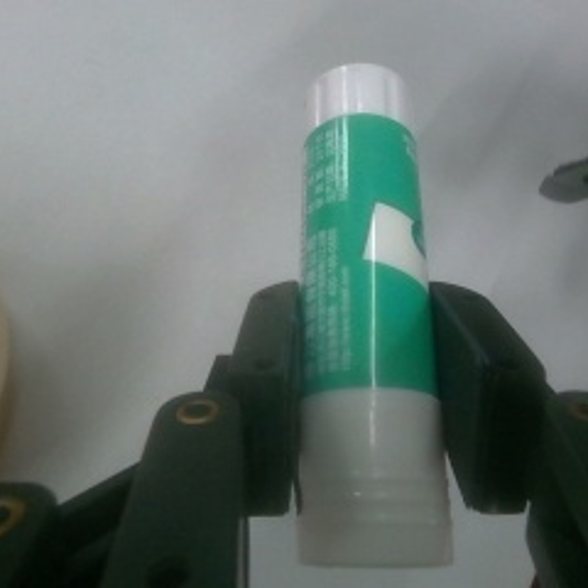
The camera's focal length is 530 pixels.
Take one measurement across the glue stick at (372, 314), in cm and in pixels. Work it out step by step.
Physical span ≈ 2.0 cm
Edges: (305, 314), (429, 314)
Span in the image = 429 - 305 = 124 px
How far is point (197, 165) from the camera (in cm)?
20.8
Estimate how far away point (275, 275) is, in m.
0.197
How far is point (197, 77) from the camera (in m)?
0.227
